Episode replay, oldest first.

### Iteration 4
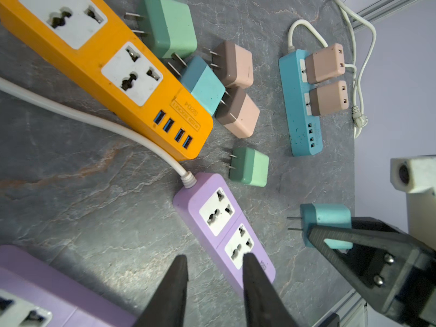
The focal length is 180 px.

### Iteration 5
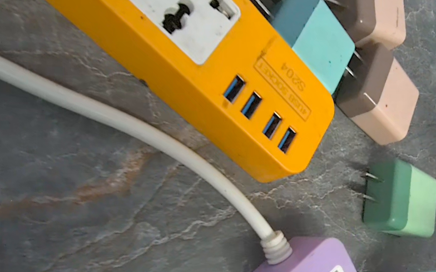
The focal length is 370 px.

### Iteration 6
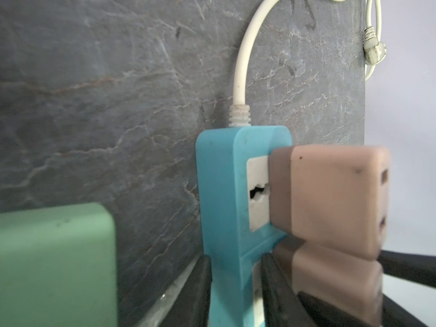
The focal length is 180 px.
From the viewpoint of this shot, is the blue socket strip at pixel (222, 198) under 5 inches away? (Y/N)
Y.
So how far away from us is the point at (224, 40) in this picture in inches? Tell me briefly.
4.4 inches, roughly.
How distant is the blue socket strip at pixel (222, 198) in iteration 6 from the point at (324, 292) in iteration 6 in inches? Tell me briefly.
2.3 inches or so.
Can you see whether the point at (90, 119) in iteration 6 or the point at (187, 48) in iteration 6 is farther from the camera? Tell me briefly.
The point at (187, 48) in iteration 6 is further away.
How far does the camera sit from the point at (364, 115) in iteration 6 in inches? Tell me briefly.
12.7 inches from the camera.
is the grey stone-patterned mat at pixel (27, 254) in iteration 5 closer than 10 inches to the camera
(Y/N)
Y.
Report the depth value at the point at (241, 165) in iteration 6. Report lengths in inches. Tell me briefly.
Around 3.3 inches.
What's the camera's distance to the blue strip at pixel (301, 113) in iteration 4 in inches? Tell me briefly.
11.8 inches from the camera.
